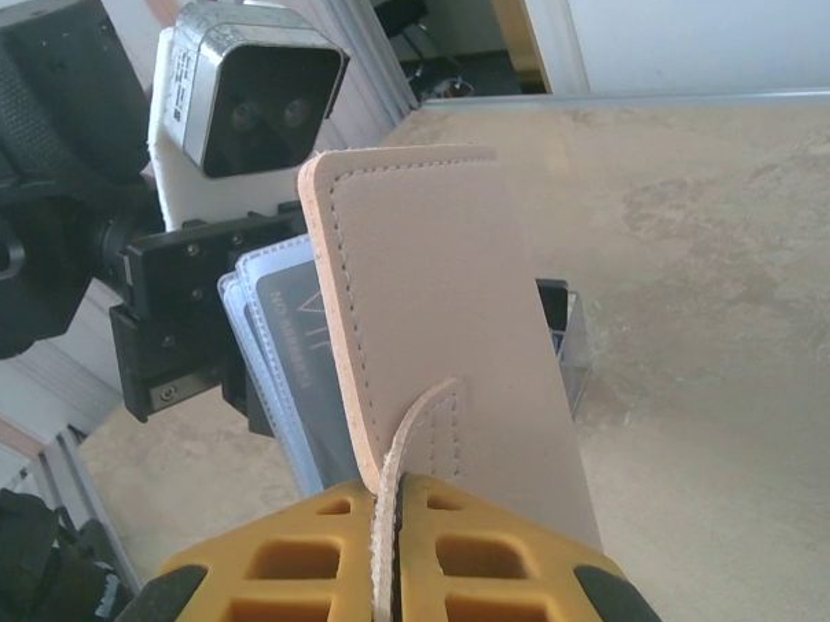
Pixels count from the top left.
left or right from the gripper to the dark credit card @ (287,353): left
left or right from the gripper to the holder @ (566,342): right
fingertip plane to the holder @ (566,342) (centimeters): 26.6
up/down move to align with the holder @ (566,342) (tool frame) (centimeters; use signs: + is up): -12.3
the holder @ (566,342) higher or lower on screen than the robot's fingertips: higher
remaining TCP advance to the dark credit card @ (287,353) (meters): 0.041
